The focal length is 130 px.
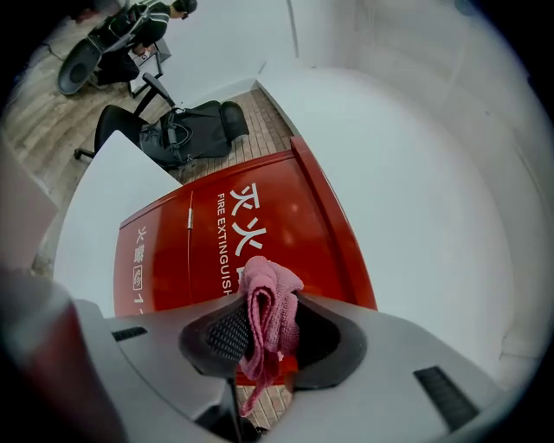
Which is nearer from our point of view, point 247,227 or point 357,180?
point 247,227

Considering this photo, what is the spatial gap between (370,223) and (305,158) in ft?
1.363

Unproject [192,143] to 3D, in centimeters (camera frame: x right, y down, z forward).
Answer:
(-57.4, -59.4, 74.9)

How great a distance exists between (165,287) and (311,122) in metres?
1.000

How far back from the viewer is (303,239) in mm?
145

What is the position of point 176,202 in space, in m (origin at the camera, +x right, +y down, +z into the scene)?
(-0.188, -0.048, 0.217)

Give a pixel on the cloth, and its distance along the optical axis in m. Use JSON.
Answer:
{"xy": [267, 302], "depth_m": 0.083}

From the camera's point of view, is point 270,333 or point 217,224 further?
point 217,224

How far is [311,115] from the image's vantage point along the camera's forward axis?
70.7 centimetres

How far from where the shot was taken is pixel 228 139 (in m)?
0.828

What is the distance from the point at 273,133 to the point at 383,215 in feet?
3.131

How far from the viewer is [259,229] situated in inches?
6.35

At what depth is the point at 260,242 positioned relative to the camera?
0.507 ft

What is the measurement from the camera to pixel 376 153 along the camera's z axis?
0.522 meters

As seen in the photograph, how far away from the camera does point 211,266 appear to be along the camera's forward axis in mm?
157

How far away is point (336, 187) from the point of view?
503mm

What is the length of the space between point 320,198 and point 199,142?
40.20 inches

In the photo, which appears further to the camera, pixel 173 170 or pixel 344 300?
pixel 173 170
